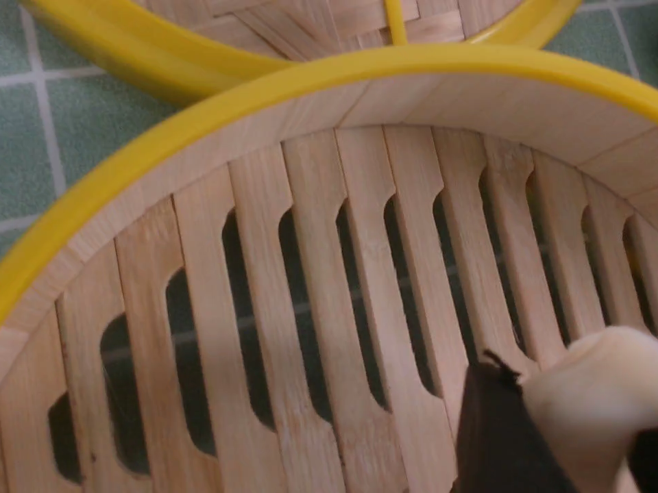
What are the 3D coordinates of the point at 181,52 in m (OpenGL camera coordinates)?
(-0.035, 0.046, -0.149)

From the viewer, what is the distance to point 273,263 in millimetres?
155

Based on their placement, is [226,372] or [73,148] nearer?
[226,372]

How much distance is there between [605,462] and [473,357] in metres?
0.063

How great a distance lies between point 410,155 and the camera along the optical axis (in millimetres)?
166

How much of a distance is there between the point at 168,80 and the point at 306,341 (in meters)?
0.072

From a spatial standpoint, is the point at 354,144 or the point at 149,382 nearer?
the point at 149,382

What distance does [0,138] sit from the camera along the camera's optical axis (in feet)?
0.544

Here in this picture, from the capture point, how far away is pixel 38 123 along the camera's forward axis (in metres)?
0.169

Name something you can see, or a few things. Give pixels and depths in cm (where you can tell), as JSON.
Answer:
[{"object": "slatted floor", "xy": [312, 287], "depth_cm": 15.6}, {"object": "cream-white dumpling", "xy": [600, 390]}]

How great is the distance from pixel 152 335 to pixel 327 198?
5.6 cm

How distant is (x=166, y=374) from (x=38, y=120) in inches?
3.17

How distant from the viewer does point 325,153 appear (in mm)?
163

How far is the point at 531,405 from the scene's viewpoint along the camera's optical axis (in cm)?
9.9

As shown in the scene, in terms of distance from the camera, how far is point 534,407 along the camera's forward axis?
0.099m

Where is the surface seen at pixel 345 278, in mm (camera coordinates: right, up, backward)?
(4, -8, -159)

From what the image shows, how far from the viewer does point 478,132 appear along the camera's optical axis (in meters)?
0.171
